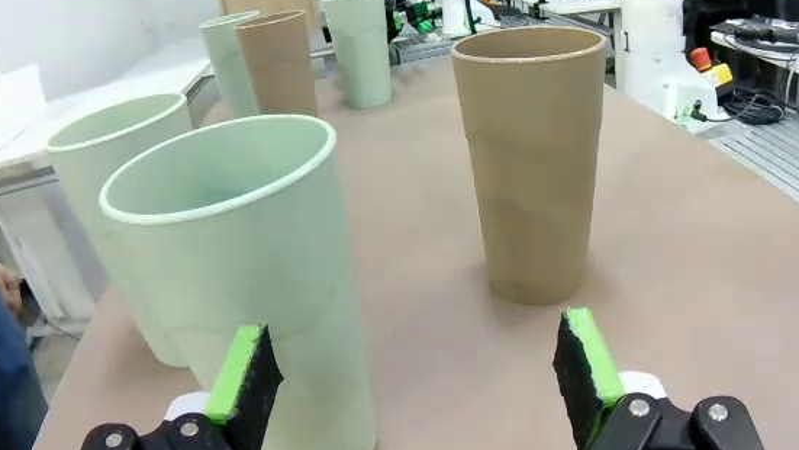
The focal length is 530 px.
- If the image were rotated by 180 degrees, would the mint green cup at x=231, y=208 lie to the right or left of the brown cup at x=530, y=83?
a: right
b: left
- a
- When the brown cup at x=530, y=83 is pulled away from the mint green cup at x=231, y=208, which side of the brown cup at x=530, y=83 goes last, left or right?
a: left
b: right
- a
- Suppose a radar at the camera lens pinged once. Would the echo off the mint green cup at x=231, y=208 arrive after the echo off the brown cup at x=530, y=83?
a: no
b: yes
- a
